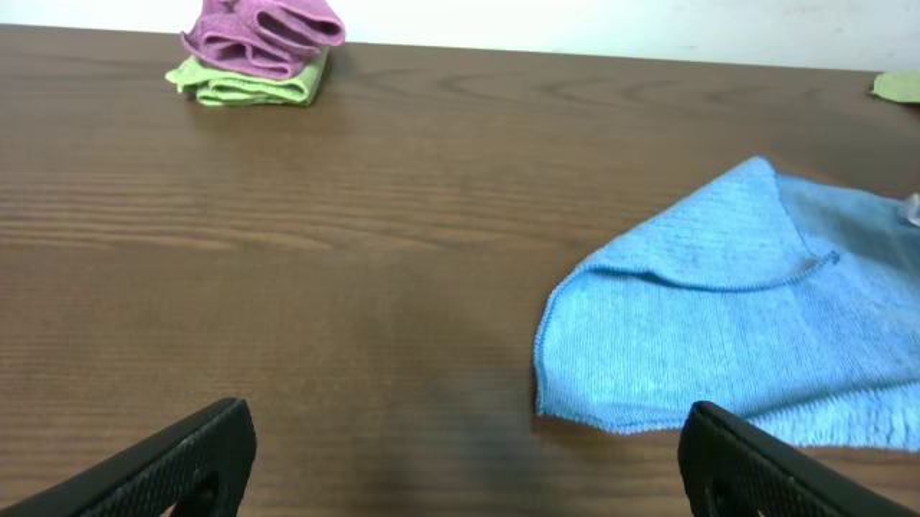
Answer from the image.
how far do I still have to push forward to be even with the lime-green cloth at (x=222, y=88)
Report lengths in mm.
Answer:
372
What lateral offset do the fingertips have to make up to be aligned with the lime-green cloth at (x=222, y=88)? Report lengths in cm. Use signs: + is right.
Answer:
-21.8
